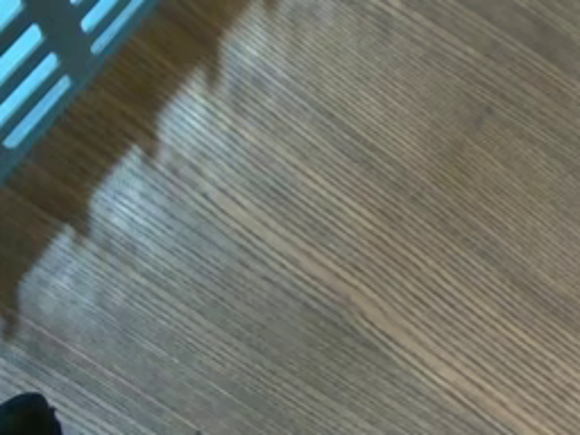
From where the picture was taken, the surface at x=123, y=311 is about 27.5 centimeters away.
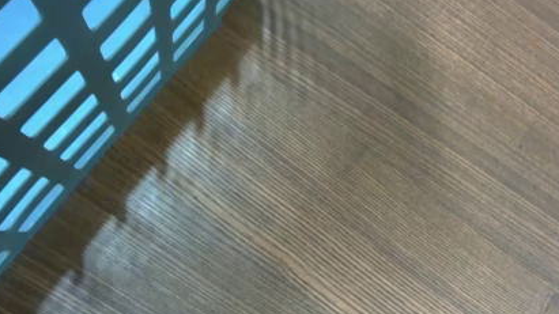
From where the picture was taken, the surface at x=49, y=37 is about 13.4 centimeters away.
